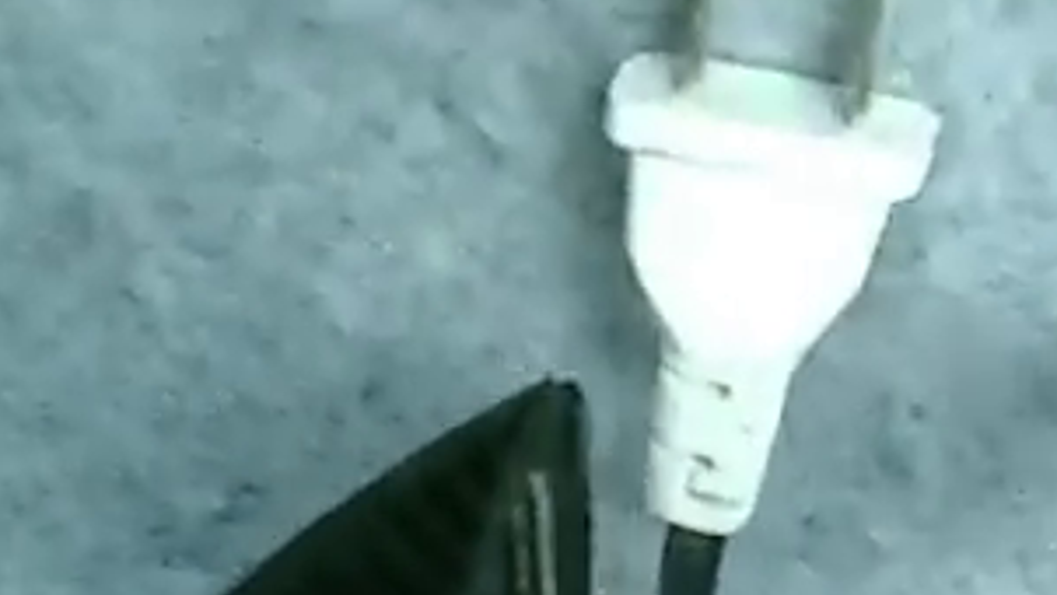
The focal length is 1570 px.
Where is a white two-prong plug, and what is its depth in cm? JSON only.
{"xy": [764, 173], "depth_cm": 11.5}
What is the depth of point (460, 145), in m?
0.131
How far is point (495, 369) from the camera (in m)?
0.146
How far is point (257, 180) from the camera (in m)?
0.138
